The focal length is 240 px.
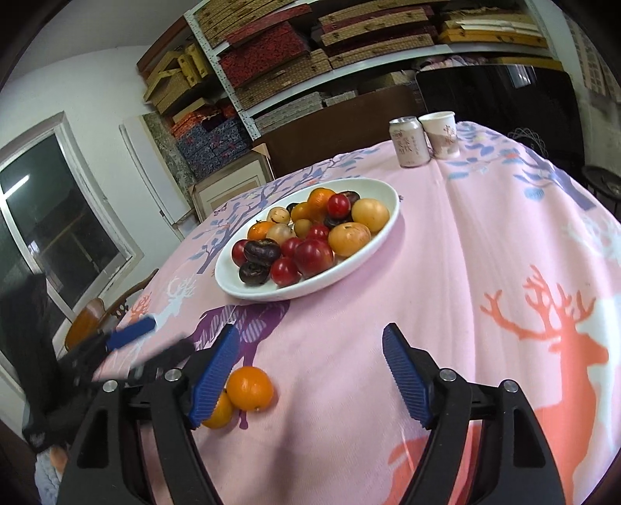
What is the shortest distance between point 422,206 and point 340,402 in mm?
252

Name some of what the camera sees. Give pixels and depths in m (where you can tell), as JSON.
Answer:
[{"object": "drink can", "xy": [408, 142], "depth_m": 0.362}, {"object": "white plate", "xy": [373, 190], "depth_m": 0.320}, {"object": "paper cup", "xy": [441, 134], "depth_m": 0.336}, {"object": "wooden chair", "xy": [97, 315]}]

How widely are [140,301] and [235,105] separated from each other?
1.19 meters

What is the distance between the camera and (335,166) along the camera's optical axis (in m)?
0.55

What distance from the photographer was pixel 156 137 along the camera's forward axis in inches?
47.79

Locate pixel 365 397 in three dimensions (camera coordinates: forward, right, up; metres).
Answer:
(0.140, 0.036, -0.088)

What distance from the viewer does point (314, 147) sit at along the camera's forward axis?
1.14 m

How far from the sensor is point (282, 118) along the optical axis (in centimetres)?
113.1

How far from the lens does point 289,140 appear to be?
114.6cm

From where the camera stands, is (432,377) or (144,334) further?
(144,334)

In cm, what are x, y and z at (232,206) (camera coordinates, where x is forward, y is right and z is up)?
(66.6, -23.5, 17.5)

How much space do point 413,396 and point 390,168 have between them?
445 millimetres

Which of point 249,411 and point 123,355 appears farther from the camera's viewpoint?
point 123,355

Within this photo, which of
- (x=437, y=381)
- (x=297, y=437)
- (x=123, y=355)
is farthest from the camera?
(x=123, y=355)

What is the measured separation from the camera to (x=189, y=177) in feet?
4.94

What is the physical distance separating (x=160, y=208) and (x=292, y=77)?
1.12 metres

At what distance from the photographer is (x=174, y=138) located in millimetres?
1348

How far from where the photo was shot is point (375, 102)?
926 mm
